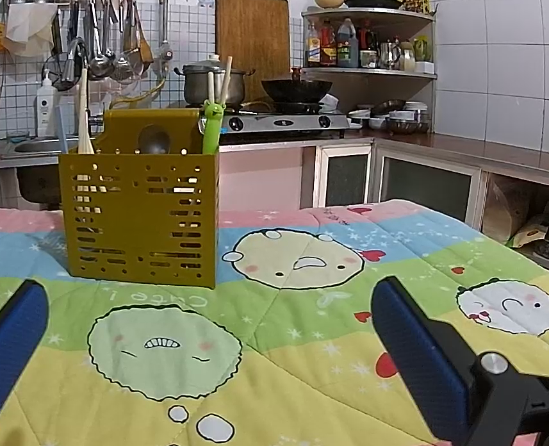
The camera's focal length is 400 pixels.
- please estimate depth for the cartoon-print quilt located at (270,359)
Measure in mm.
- 271 millimetres
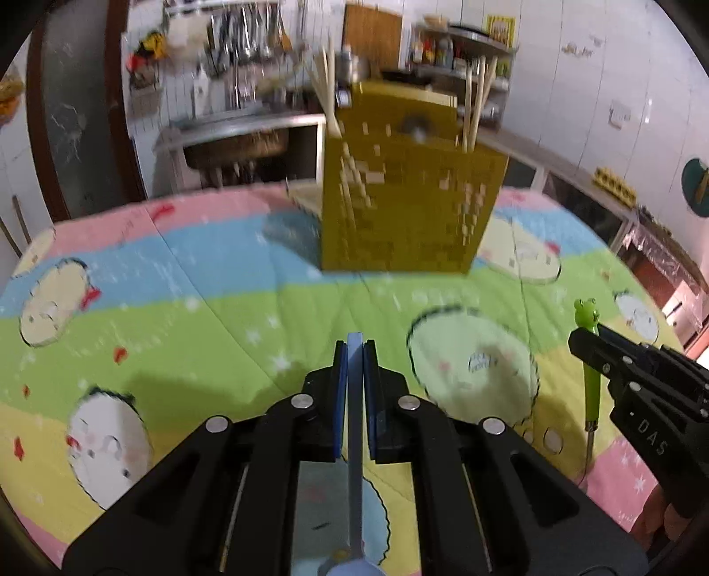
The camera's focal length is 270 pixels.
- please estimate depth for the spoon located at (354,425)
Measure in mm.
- 103 millimetres
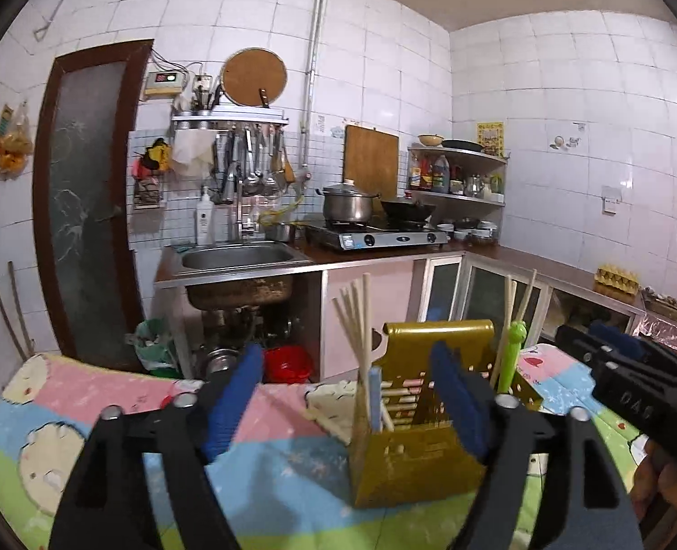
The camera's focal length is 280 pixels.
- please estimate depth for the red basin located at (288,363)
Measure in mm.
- 1248 millimetres
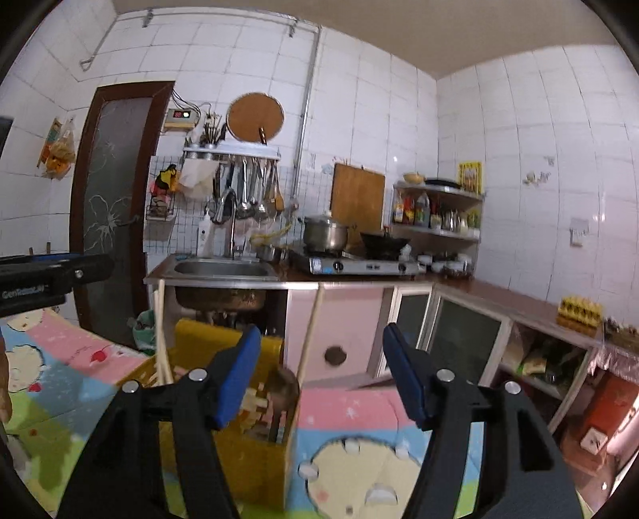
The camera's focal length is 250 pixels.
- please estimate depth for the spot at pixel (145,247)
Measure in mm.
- 1235 millimetres
